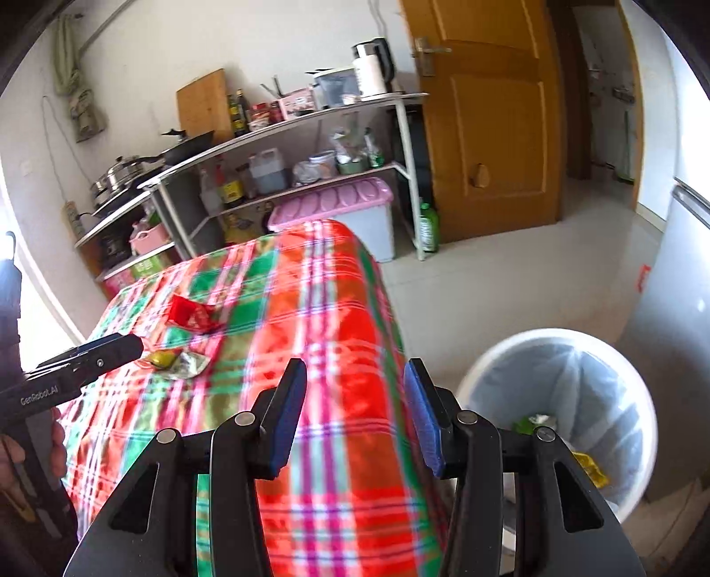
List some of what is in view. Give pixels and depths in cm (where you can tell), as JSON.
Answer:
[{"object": "green plastic bottle", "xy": [428, 231], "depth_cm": 114.2}, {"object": "silver refrigerator", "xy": [683, 284]}]

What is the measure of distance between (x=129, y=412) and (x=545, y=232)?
1701mm

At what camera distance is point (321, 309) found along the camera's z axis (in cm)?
29.4

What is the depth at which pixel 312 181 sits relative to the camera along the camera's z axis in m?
1.193

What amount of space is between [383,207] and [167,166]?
979 millimetres

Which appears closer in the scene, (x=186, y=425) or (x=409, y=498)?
(x=409, y=498)

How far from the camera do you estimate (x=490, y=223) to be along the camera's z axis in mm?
1203

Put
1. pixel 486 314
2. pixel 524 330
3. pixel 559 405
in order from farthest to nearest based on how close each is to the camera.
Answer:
pixel 486 314 > pixel 524 330 > pixel 559 405

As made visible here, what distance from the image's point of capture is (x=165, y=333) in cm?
32.6

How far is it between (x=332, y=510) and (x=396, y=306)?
910 millimetres

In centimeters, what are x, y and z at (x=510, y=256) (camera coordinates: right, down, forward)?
(72.7, -19.4, 110.0)

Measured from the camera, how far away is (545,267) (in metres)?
1.000

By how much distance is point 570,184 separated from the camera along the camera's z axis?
1616mm

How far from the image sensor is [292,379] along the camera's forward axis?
101 mm

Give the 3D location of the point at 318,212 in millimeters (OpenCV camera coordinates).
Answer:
(-135, -345, 1056)

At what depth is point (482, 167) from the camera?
1033mm

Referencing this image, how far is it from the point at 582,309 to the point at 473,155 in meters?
0.792

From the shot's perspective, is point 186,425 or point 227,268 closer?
point 186,425
